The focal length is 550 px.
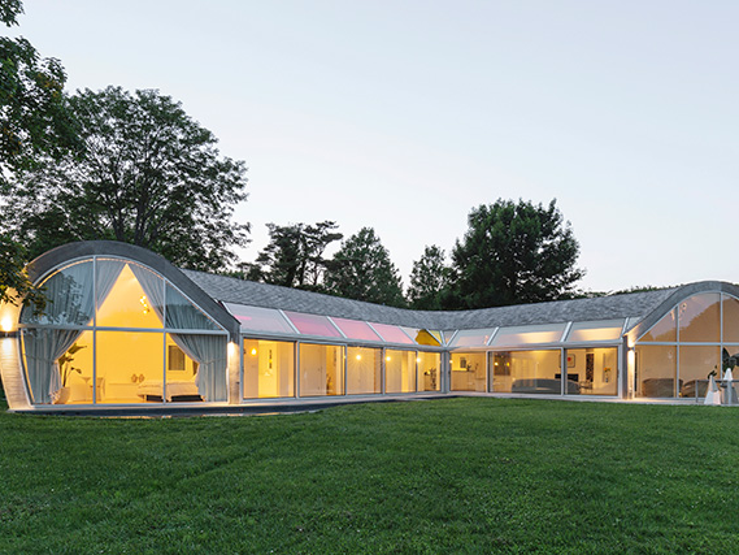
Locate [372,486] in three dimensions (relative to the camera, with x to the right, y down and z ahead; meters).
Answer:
(0.04, 2.69, 7.10)

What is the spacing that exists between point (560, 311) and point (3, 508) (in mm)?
20761

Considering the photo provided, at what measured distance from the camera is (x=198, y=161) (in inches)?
1235

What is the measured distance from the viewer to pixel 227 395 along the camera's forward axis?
16.2 meters

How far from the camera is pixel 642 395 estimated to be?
19.8 m

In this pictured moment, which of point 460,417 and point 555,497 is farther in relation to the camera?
point 460,417

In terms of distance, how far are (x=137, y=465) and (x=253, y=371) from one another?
31.0 ft

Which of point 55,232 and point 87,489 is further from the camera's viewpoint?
point 55,232

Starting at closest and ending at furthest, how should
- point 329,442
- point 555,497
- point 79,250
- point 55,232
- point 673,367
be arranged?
1. point 555,497
2. point 329,442
3. point 79,250
4. point 673,367
5. point 55,232

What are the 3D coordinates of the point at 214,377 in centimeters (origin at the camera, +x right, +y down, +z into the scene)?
(-450, 292, 1626)

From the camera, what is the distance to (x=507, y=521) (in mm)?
5854

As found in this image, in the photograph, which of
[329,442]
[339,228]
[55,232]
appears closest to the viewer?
[329,442]

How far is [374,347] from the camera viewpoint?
70.1ft

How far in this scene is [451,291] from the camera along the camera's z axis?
1596 inches

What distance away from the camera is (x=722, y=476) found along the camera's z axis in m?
7.48

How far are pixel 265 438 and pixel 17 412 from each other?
7.93 meters

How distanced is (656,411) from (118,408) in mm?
14393

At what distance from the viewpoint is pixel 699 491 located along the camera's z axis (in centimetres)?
673

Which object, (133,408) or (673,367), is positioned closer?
(133,408)

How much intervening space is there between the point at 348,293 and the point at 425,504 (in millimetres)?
38463

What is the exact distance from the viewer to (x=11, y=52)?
33.5 feet

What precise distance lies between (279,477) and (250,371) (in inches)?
408

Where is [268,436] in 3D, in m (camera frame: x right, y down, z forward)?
(-1.88, 2.95, 10.35)
